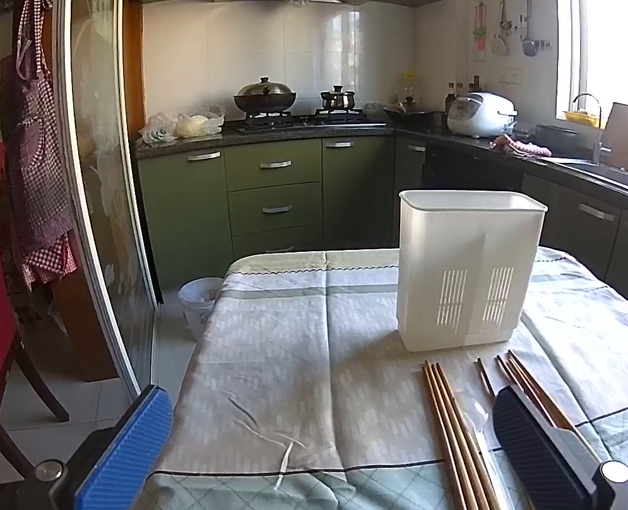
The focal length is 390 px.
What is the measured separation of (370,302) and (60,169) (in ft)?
3.448

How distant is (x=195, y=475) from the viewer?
25.4 cm

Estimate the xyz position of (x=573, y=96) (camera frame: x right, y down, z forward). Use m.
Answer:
(1.213, -0.780, 1.433)

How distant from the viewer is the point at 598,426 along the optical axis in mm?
259

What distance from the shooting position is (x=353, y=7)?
208.8 centimetres

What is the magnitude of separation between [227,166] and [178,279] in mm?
615

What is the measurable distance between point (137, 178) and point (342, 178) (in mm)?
989

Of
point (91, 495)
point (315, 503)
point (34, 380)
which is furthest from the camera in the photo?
point (34, 380)

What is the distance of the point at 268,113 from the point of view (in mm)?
1915

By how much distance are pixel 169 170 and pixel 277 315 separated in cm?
140.5

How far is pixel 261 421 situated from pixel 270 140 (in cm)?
159.2

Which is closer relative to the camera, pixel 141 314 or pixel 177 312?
pixel 141 314

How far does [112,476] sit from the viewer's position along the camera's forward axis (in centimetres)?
7.1

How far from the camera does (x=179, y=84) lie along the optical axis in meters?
1.977

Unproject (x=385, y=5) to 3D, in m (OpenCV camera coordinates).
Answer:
(0.446, -1.644, 2.133)

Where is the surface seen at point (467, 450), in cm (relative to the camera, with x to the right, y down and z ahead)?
(12.1, 15.3, 26.2)

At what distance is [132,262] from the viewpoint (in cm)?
140.1

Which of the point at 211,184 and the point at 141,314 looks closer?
the point at 141,314

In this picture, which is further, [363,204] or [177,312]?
[363,204]

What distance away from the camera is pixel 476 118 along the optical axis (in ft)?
5.012

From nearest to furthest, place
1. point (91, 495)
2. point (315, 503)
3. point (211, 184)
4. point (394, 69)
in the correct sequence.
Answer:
point (91, 495) < point (315, 503) < point (211, 184) < point (394, 69)

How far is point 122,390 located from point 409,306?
1.337m

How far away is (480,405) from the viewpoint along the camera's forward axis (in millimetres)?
309
